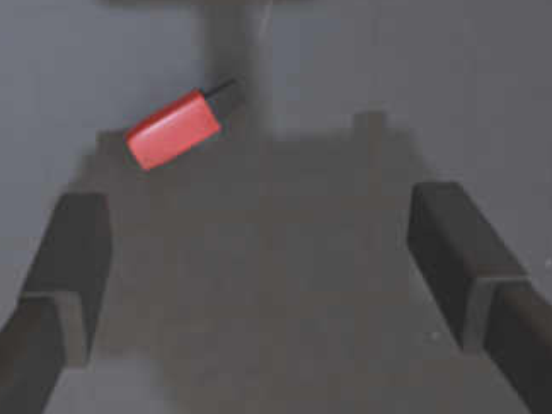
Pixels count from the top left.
- Would the plug at (183,123) be farther from the viewpoint than the surface at (467,109)?
A: Yes
B: No
- B
- How far is the surface at (489,389) from where the picture was taken?
A: 2.0 inches
B: 3.6 inches
C: 6.3 inches
D: 11.1 inches
- D
- Estimate, in the real 3D scene, the distance from the surface at (425,41) to the plug at (183,123).
A: 6.0 inches
B: 3.5 inches
- B
- what depth is the surface at (256,58) at
A: 8.0 inches
B: 13.9 inches
- A
- For this image, determine the depth of the surface at (425,41).
A: 4.2 inches
B: 17.6 inches
C: 8.6 inches
D: 2.0 inches
- C
- Range to the surface at (159,53)?
A: 15.5 inches
B: 31.2 inches
C: 7.7 inches
- C
